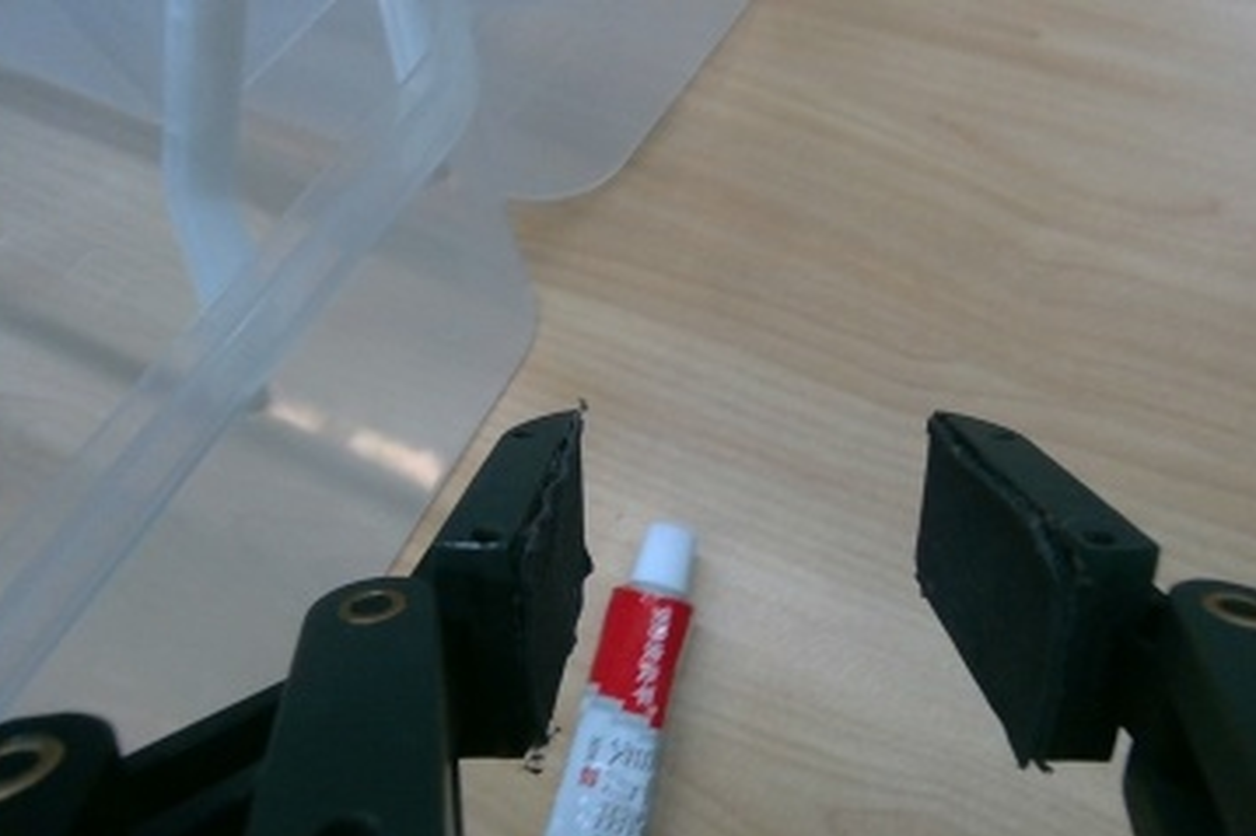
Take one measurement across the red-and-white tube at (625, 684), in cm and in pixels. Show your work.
True size ~ 1.8 cm
Endpoints: (592, 676), (667, 696)
Apparent size = sqrt((667 - 592)**2 + (696 - 676)**2) = 78 px
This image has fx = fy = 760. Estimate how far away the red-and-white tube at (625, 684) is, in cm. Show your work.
Depth = focal length * true size / apparent size = 760 * 1.8 / 78 = 17.5 cm
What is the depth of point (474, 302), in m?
0.24
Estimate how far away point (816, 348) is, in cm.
23.5
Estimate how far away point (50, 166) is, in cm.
27.2
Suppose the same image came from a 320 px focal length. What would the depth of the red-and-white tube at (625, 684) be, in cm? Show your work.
Depth = focal length * true size / apparent size = 320 * 1.8 / 78 = 7.4 cm
